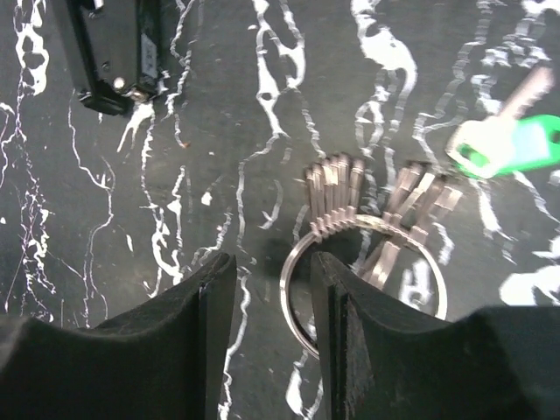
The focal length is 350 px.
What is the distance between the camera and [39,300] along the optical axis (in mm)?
234

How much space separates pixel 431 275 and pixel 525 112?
0.086 m

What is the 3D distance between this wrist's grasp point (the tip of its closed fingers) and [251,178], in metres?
0.054

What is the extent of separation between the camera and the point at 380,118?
17.1cm

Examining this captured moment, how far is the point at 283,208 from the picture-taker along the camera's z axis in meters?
0.187

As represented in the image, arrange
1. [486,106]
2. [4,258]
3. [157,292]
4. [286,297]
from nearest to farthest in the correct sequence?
[486,106]
[286,297]
[157,292]
[4,258]

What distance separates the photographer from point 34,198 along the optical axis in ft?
0.746

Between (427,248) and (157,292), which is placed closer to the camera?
(427,248)

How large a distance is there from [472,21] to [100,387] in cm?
19.4

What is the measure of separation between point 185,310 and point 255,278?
0.369 feet

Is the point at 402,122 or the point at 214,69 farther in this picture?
the point at 214,69

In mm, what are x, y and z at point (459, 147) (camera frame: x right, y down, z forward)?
(84, -31, 161)

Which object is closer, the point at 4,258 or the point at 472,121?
the point at 472,121

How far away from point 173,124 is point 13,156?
0.400 feet

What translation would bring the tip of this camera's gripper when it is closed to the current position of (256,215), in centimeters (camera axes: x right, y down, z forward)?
(-0.5, -1.5, 4.2)

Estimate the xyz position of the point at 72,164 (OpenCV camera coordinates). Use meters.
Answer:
(-0.133, -0.031, 0.218)

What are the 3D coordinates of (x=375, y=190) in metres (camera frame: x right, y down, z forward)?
(0.048, -0.012, 0.174)

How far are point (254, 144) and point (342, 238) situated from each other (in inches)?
2.72

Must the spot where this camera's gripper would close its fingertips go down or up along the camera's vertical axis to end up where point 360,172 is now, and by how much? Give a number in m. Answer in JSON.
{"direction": "up", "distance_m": 0.037}

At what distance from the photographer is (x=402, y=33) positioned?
165 millimetres

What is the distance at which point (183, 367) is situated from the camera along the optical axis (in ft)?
0.242

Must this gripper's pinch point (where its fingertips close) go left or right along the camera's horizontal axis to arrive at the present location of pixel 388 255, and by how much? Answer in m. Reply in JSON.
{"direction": "right", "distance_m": 0.063}

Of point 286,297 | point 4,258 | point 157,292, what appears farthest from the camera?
point 4,258

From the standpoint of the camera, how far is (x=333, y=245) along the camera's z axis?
0.597ft

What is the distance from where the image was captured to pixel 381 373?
65 mm

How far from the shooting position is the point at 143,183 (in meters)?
0.207

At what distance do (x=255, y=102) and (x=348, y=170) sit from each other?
62mm
